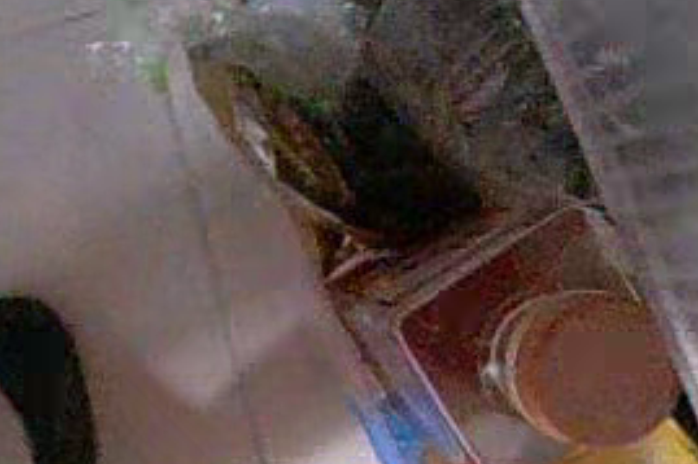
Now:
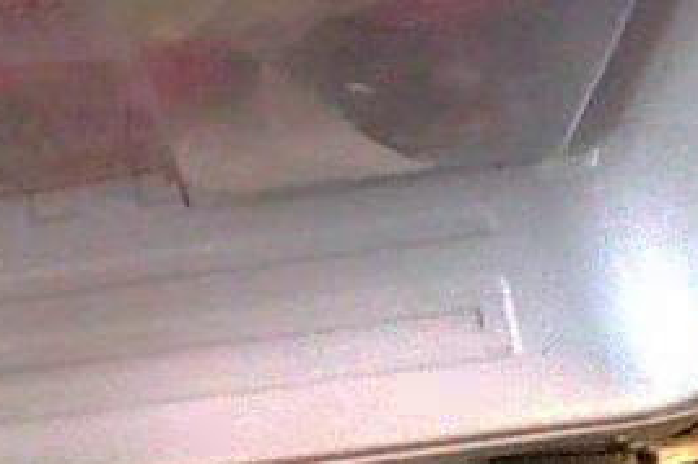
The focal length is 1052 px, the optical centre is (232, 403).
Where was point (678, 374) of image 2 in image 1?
out of view
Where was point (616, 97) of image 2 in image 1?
out of view
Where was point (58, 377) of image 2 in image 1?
out of view
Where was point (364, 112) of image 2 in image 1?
out of view
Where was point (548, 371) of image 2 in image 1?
out of view
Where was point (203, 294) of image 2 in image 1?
out of view
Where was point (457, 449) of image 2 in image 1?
out of view
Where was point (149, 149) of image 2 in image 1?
out of view
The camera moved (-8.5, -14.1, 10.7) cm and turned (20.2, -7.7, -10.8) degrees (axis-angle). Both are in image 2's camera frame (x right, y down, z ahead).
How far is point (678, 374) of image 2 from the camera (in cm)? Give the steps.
Same point in image 1: out of view, so can't triangulate
Estimated depth ≈ 42.9 cm
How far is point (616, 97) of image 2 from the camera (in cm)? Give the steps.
Same point in image 1: out of view, so can't triangulate
Estimated depth ≈ 41.5 cm
